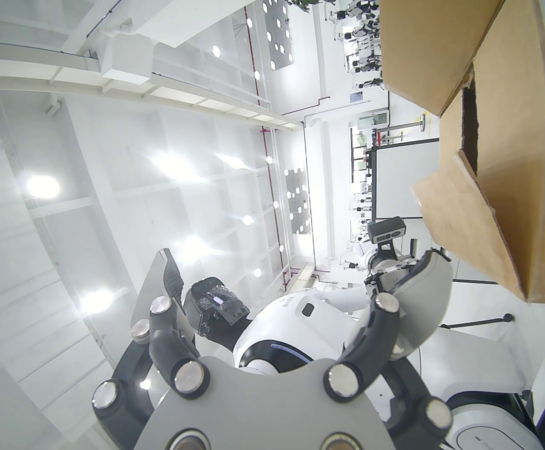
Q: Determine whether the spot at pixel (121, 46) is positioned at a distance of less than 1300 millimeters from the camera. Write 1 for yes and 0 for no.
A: 0
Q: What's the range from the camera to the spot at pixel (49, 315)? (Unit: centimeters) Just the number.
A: 257.5
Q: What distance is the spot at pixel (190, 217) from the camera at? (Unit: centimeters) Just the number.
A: 383.0
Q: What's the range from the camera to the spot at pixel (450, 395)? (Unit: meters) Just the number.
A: 0.370
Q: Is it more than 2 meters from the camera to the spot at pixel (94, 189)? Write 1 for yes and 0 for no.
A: 1
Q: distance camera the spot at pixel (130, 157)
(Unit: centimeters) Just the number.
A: 307.5
